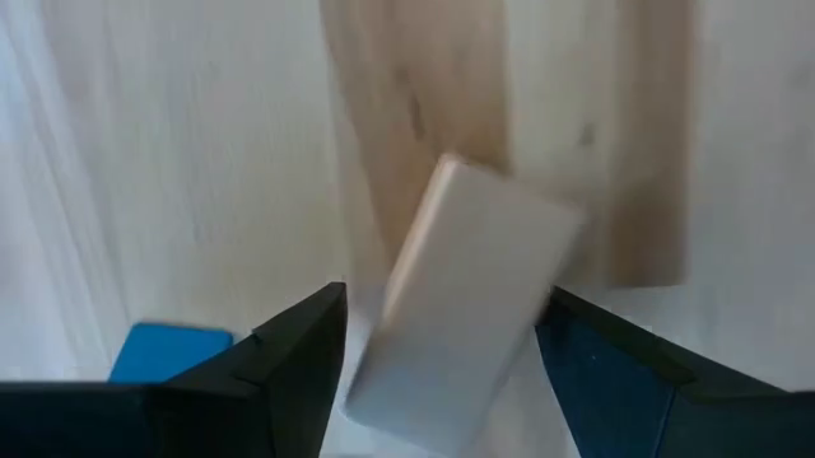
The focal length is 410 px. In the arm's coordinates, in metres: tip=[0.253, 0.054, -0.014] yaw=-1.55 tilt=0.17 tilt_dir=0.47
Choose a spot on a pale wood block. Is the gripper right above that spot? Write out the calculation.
Pale wood block: pixel (459, 299)
Going straight down, the gripper lands at: (448, 304)
Error right in the picture ≈ 0.001 m
Error up in the picture ≈ 0.009 m
Picture right, in the arm's axes = (cos(yaw), sin(yaw)) = (cos(-1.55), sin(-1.55)) = (0.021, -1.000)
Picture up, in the arm's axes = (-sin(yaw), cos(yaw)) = (1.000, 0.021)
Move = error right · picture right + error up · picture up = 0.001 · (0.021, -1.000) + 0.009 · (1.000, 0.021) = (0.009, -0.001) m
Target = tip + move = (0.253, 0.054) + (0.009, -0.001) = (0.262, 0.053) m
Distance to move = √(0.009² + (-0.001)²) = 0.009 m
Lined up (within 0.02 m)? 0.009 < 0.02, so yes
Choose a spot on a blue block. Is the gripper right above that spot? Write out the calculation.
Blue block: pixel (166, 350)
Going straight down, the gripper lands at: (448, 304)
Error right in the picture ≈ -0.080 m
Error up in the picture ≈ -0.014 m
Picture right, in the arm's axes = (cos(yaw), sin(yaw)) = (cos(-1.55), sin(-1.55)) = (0.021, -1.000)
Picture up, in the arm's axes = (-sin(yaw), cos(yaw)) = (1.000, 0.021)
Move = error right · picture right + error up · picture up = -0.080 · (0.021, -1.000) + (-0.014) · (1.000, 0.021) = (-0.016, 0.080) m
Target = tip + move = (0.253, 0.054) + (-0.016, 0.080) = (0.237, 0.134) m
Distance to move = √((-0.016)² + 0.080²) = 0.082 m
Lined up (within 0.02 m)? 0.082 ≥ 0.02, so no
